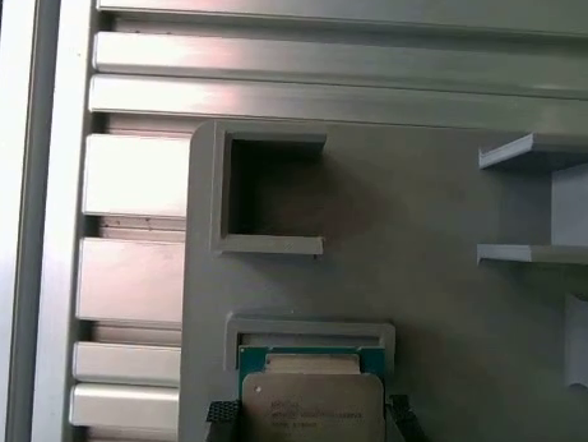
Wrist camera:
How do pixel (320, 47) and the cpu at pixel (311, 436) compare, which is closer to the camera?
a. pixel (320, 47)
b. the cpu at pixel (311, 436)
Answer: b
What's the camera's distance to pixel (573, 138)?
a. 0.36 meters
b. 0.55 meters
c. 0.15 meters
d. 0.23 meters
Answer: c
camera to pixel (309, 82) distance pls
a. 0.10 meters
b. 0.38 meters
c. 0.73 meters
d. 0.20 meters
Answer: d
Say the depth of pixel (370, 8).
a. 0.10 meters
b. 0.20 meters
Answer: b
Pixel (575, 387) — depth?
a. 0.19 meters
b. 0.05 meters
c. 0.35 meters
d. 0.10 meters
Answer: a
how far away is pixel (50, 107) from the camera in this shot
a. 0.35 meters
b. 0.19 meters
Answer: b
